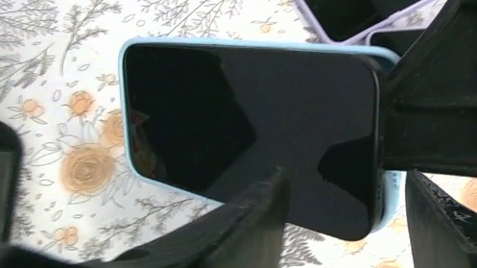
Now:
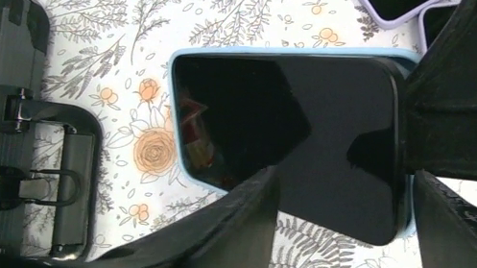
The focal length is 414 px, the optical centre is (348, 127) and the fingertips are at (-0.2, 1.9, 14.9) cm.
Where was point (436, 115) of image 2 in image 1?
[413, 113]
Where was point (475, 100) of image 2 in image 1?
[453, 98]
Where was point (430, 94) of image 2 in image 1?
[408, 92]
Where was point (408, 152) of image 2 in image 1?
[385, 148]
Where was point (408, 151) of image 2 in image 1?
[385, 147]
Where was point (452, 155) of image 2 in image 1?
[428, 151]
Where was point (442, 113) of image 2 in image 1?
[420, 111]
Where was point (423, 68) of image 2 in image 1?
[402, 67]
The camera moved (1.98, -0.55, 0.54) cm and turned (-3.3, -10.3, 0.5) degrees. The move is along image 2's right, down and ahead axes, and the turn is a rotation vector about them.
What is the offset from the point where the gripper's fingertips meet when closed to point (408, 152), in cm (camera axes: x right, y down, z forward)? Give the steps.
In image 1: (385, 148)
Lens distortion: small
Without the rotation = (385, 148) rotated by (3.3, 10.3, -0.5) degrees = (462, 124)
Disparity in x = 462 - 408 = 54 px
Pixels from centre = 462 - 348 = 114 px
Depth = (focal length * move right - pixels from centre * move ahead) / disparity = (414 * 1.98 - 114 * 0.54) / 54 = (819.72 - 61.56) / 54 = 758.16 / 54 = 14.0 cm
Right of the camera = (x - centre x) * depth / focal length = (408 - 348) * 14.0 / 414 = 2.0 cm
Down from the camera = (y - centre y) * depth / focal length = (152 - 127) * 14.0 / 414 = 0.8 cm
From the fingertips = (right, down, depth) - fingertips = (2.0, 0.8, 14.0) - (-0.2, 1.9, 14.9) = (2.2, -1.1, -0.9) cm
Would closing now pinch that exact spot? maybe
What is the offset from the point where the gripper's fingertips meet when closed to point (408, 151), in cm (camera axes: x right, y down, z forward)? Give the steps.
In image 1: (385, 147)
Lens distortion: small
Without the rotation = (385, 147) rotated by (3.3, 10.3, -0.5) degrees = (462, 123)
Disparity in x = 462 - 408 = 54 px
Pixels from centre = 462 - 348 = 114 px
Depth = (focal length * move right - pixels from centre * move ahead) / disparity = (414 * 1.98 - 114 * 0.54) / 54 = (819.72 - 61.56) / 54 = 758.16 / 54 = 14.0 cm
Right of the camera = (x - centre x) * depth / focal length = (408 - 348) * 14.0 / 414 = 2.0 cm
Down from the camera = (y - centre y) * depth / focal length = (151 - 127) * 14.0 / 414 = 0.8 cm
From the fingertips = (right, down, depth) - fingertips = (2.0, 0.8, 14.0) - (-0.2, 1.9, 14.9) = (2.2, -1.1, -0.9) cm
Would closing now pinch that exact spot? maybe
